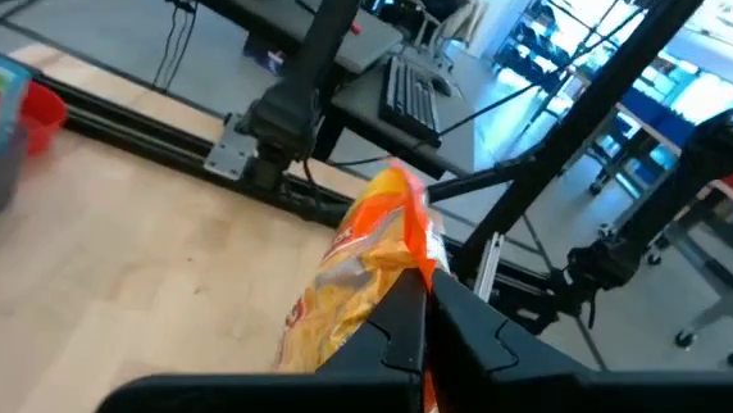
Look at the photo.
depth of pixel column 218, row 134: 68 centimeters
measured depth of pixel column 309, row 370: 11 centimeters
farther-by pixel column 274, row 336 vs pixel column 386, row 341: 39 centimeters
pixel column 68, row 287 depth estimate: 39 centimeters
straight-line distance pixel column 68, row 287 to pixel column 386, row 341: 43 centimeters
